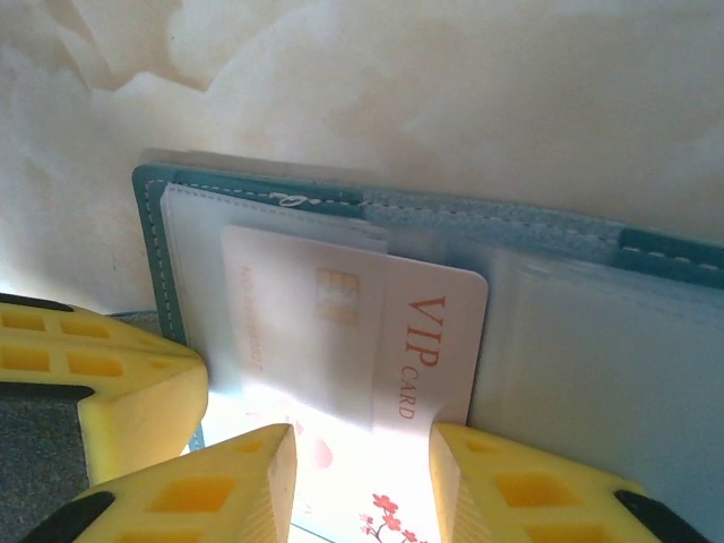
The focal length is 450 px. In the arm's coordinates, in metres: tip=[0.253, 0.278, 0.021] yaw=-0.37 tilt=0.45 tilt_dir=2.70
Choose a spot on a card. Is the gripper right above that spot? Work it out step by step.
Card: pixel (373, 339)
Spot straight below the gripper: (375, 427)
Offset right in the picture ≈ -0.001 m
Offset up in the picture ≈ 0.022 m
Picture right, in the arm's axes = (cos(yaw), sin(yaw)) = (cos(-0.37), sin(-0.37)) = (0.932, -0.362)
Picture up, in the arm's axes = (-sin(yaw), cos(yaw)) = (0.362, 0.932)
Move = offset right × picture right + offset up × picture up = -0.001 × (0.932, -0.362) + 0.022 × (0.362, 0.932) = (0.007, 0.021) m
New position = tip + move = (0.253, 0.278) + (0.007, 0.021) = (0.260, 0.299) m
Distance to move = √(0.007² + 0.021²) = 0.022 m
Lined up (within 0.02 m)? 0.022 ≥ 0.02, so no
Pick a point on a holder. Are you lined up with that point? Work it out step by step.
Holder: pixel (153, 226)
Spot straight below the gripper: (375, 427)
Offset right in the picture ≈ -0.057 m
Offset up in the picture ≈ 0.038 m
Picture right, in the arm's axes = (cos(yaw), sin(yaw)) = (cos(-0.37), sin(-0.37)) = (0.932, -0.362)
Picture up, in the arm's axes = (-sin(yaw), cos(yaw)) = (0.362, 0.932)
Move = offset right × picture right + offset up × picture up = -0.057 × (0.932, -0.362) + 0.038 × (0.362, 0.932) = (-0.039, 0.056) m
New position = tip + move = (0.253, 0.278) + (-0.039, 0.056) = (0.214, 0.334) m
Distance to move = √((-0.039)² + 0.056²) = 0.068 m
Lined up (within 0.02 m)? 0.068 ≥ 0.02, so no
